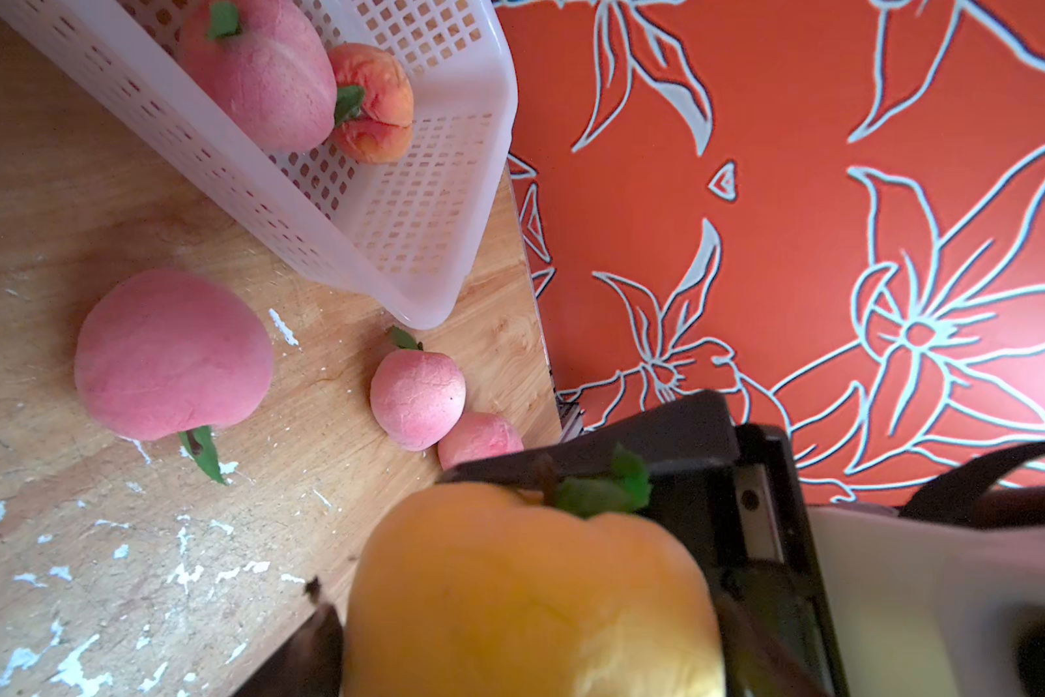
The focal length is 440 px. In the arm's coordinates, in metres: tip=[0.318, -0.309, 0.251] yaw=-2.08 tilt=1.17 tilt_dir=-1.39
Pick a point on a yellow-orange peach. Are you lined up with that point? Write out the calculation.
Yellow-orange peach: at (524, 630)
Going straight down, the gripper lands at: (85, 535)
Gap right in the picture ~ -0.025 m (measured parallel to the ground, though from here the point appears right of the landing spot)
Gap up in the picture ~ 0.009 m (measured parallel to the ground, though from here the point appears below the landing spot)
Picture right, in the arm's axes = (cos(yaw), sin(yaw)) = (cos(-2.08), sin(-2.08)) = (-0.487, -0.873)
Picture up, in the arm's axes = (-sin(yaw), cos(yaw)) = (0.873, -0.487)
Move = gap right * picture right + gap up * picture up = -0.025 * (-0.487, -0.873) + 0.009 * (0.873, -0.487) = (0.020, 0.017) m
Goal = tip + move = (0.318, -0.309) + (0.020, 0.017) = (0.338, -0.292) m
Distance to move = sqrt(0.020**2 + 0.017**2) = 0.026 m
Lined up (within 0.02 m)? 0.026 >= 0.02, so no
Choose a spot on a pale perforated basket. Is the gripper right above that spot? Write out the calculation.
Pale perforated basket: at (408, 224)
Going straight down, the gripper lands at: (85, 535)
Gap right in the picture ~ 0.138 m
Gap up in the picture ~ 0.189 m
Picture right, in the arm's axes = (cos(yaw), sin(yaw)) = (cos(-2.08), sin(-2.08)) = (-0.487, -0.873)
Picture up, in the arm's axes = (-sin(yaw), cos(yaw)) = (0.873, -0.487)
Move = gap right * picture right + gap up * picture up = 0.138 * (-0.487, -0.873) + 0.189 * (0.873, -0.487) = (0.098, -0.213) m
Goal = tip + move = (0.318, -0.309) + (0.098, -0.213) = (0.416, -0.522) m
Distance to move = sqrt(0.098**2 + (-0.213)**2) = 0.234 m
Lined up (within 0.02 m)? 0.234 >= 0.02, so no
